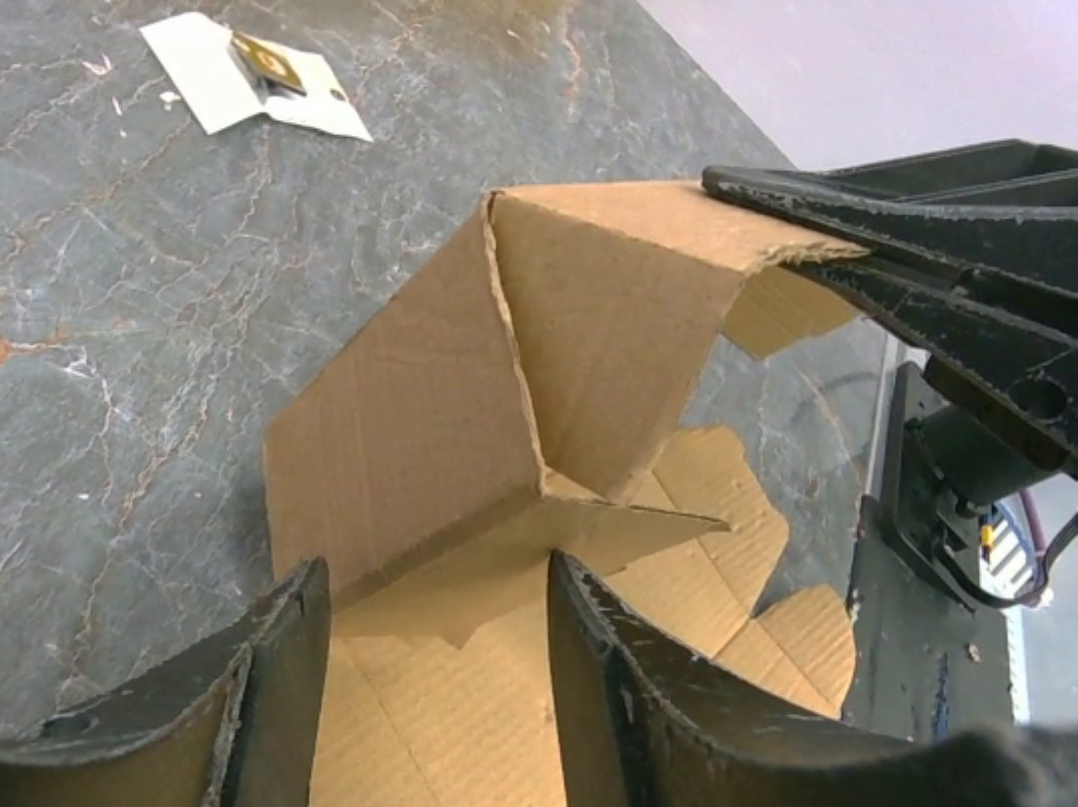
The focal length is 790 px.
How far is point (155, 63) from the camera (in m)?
0.288
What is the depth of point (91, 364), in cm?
21.7
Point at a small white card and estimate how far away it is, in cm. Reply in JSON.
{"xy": [191, 47], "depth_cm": 29.3}
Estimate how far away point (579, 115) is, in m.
0.465
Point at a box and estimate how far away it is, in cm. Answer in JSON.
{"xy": [490, 428], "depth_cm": 12.6}
